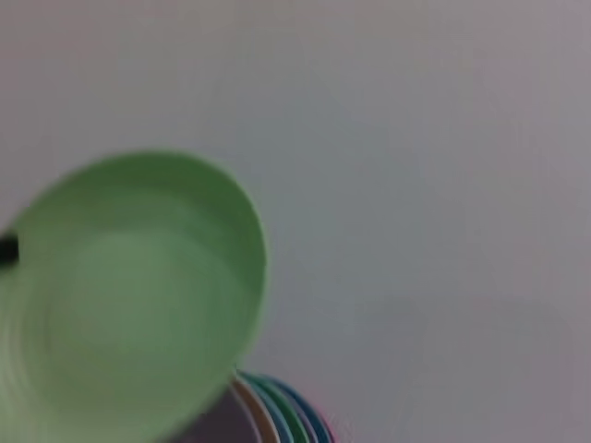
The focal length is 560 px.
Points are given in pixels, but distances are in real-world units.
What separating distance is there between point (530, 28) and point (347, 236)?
31.7 centimetres

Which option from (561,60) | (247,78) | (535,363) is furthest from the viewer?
(247,78)

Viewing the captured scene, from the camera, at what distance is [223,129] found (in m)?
0.739

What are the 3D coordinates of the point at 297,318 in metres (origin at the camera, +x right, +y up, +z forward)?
(-0.004, -0.106, 0.613)

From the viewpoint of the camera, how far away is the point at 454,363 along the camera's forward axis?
1.795ft

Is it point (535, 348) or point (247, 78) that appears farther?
point (247, 78)

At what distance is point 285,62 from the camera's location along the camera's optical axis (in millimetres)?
743

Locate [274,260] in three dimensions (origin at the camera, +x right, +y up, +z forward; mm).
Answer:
(-31, -44, 649)

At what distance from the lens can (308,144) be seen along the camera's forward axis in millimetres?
689

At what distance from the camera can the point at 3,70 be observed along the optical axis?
2.806 feet

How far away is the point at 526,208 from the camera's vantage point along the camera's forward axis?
1.897 feet

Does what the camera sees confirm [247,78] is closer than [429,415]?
No

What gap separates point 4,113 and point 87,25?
180 millimetres

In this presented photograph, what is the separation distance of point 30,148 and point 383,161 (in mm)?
508

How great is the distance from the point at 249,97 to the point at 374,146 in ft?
0.629

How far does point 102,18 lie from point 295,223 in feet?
1.522

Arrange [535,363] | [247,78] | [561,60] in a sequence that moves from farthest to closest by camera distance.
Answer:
[247,78]
[561,60]
[535,363]

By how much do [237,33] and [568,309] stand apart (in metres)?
0.545

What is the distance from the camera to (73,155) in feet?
2.569

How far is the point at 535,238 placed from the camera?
56.5 centimetres

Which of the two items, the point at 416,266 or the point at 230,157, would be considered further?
the point at 230,157

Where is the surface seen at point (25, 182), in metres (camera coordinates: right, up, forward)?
(-0.386, 0.057, 0.789)

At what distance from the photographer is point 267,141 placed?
711mm
